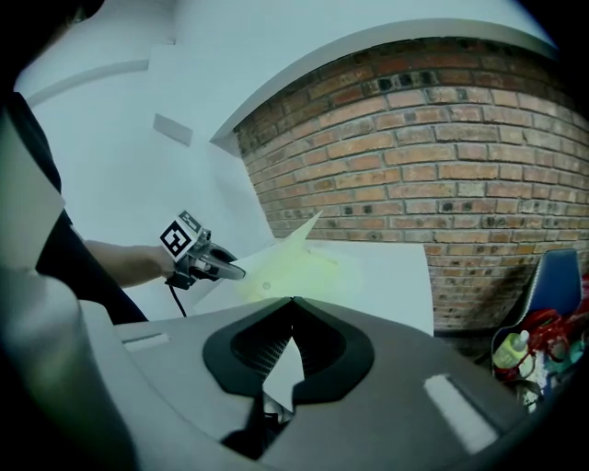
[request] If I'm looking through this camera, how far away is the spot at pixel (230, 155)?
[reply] ~66.3 centimeters.
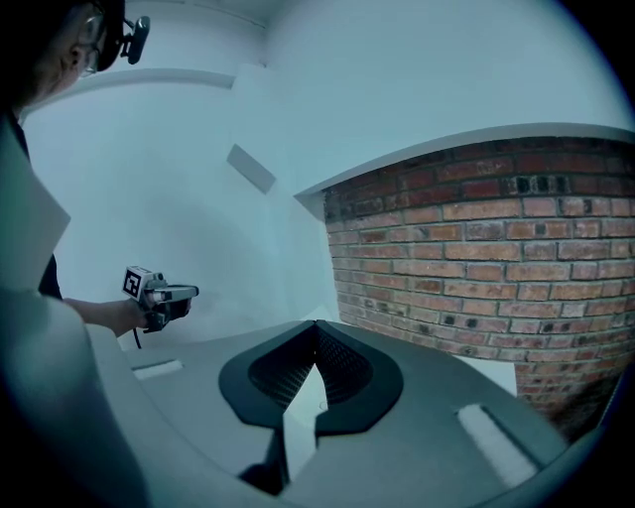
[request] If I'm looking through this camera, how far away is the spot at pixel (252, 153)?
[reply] ~48.5 centimeters.
